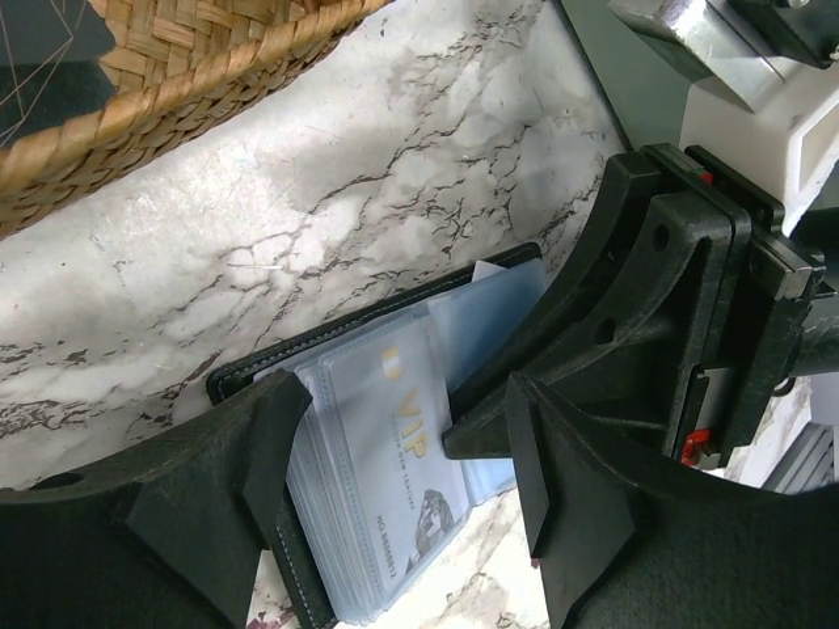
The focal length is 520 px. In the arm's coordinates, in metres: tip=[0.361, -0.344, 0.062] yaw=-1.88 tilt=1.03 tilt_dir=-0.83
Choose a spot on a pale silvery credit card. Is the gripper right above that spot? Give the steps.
Pale silvery credit card: at (388, 383)
Going straight down, the gripper lands at: (357, 376)
Error right in the image ≈ 0.014 m
Error up in the image ≈ -0.004 m
Image right, in the arm's axes = (cos(yaw), sin(yaw)) = (cos(-1.88), sin(-1.88)) = (-0.304, -0.953)
Image up, in the arm's axes = (-sin(yaw), cos(yaw)) = (0.953, -0.304)
Move = error right * image right + error up * image up = 0.014 * (-0.304, -0.953) + (-0.004) * (0.953, -0.304) = (-0.008, -0.012) m
Goal = tip + move = (0.361, -0.344) + (-0.008, -0.012) = (0.353, -0.356) m
Distance to move = sqrt((-0.008)^2 + (-0.012)^2) = 0.014 m
Lined up (within 0.02 m)? 0.014 < 0.02, so yes
